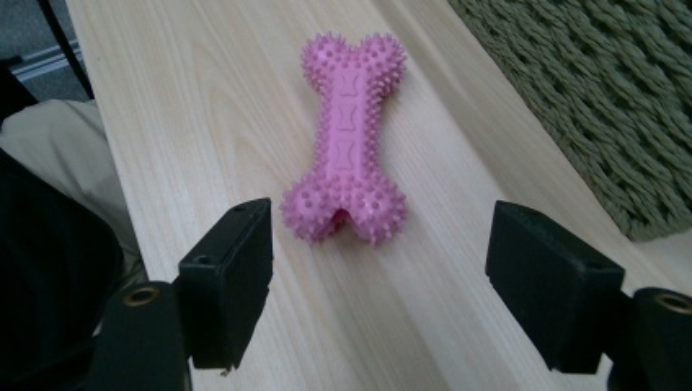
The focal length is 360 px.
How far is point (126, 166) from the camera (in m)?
0.20
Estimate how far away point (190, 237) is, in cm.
18.5
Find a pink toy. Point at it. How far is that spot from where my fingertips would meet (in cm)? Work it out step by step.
Where the fingertips would meet: at (373, 216), depth ≈ 11.2 cm
Pink toy: at (345, 191), depth ≈ 16.1 cm
Ahead = object depth − fingertip depth = 16.1 − 11.2 = 4.9 cm
Right of the fingertips ≈ -0.9 cm
Down from the fingertips ≈ -0.8 cm
Distance = √(ahead² + right² + down²) = √(4.9² + (-0.9)² + (-0.8)²) = 5.0 cm
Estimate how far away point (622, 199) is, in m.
0.17
